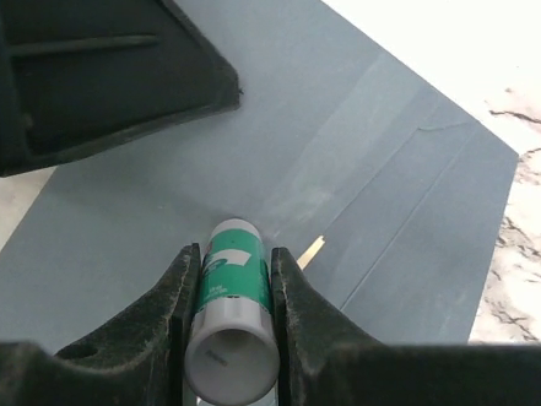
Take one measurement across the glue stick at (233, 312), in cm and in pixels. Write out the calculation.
Real span ≈ 1.6 cm
Endpoints: (196, 312), (270, 312)
Span in pixels = 270 - 196 = 74 px
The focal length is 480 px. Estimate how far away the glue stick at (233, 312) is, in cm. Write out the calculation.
Depth = focal length * real span / span in pixels = 480 * 1.6 / 74 = 10.4 cm
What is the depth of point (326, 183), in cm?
16.9
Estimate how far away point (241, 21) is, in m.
0.161
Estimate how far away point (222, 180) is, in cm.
16.7
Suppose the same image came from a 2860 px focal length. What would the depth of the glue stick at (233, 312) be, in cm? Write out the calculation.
Depth = focal length * real span / span in pixels = 2860 * 1.6 / 74 = 61.8 cm
